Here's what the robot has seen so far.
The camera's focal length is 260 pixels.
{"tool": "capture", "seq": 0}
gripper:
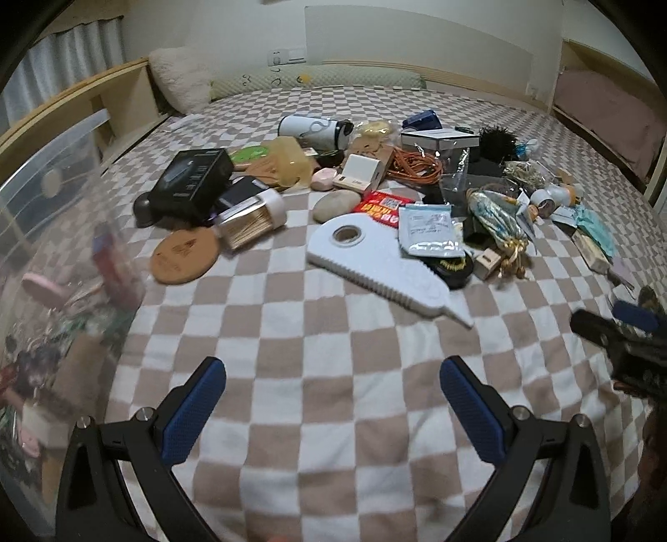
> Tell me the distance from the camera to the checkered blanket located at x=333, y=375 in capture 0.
0.19 m
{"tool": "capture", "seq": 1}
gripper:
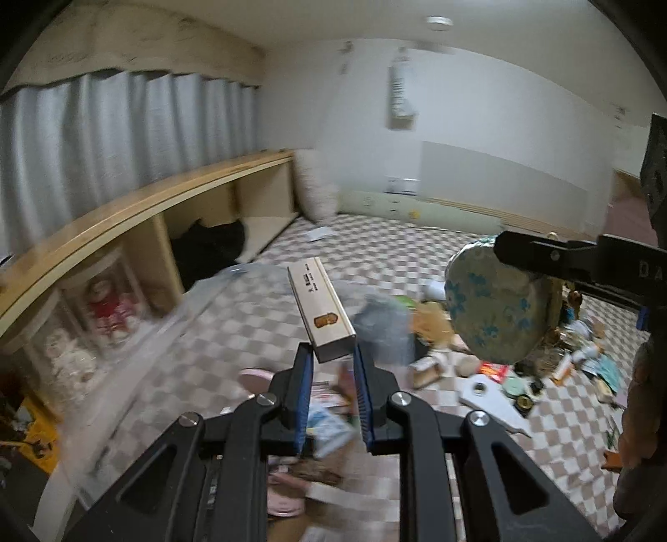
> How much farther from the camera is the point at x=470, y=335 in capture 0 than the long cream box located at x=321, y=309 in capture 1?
0.08 m
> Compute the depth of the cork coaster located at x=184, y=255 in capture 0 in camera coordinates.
0.28 m
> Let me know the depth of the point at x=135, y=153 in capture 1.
0.53 m
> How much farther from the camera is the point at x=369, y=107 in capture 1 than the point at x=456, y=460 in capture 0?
0.90 m
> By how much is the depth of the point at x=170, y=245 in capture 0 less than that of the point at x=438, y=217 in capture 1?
0.87 m
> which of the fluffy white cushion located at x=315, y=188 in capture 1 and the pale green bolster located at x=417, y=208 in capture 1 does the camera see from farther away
The pale green bolster
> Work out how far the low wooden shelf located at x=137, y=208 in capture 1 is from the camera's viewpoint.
0.33 m
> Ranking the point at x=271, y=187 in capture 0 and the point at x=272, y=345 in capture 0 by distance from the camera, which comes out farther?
The point at x=271, y=187 in capture 0
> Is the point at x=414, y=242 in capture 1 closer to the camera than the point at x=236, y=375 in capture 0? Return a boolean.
False
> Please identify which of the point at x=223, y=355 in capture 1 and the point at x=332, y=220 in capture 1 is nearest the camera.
The point at x=223, y=355 in capture 1
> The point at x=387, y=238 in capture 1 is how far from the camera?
1.03 m
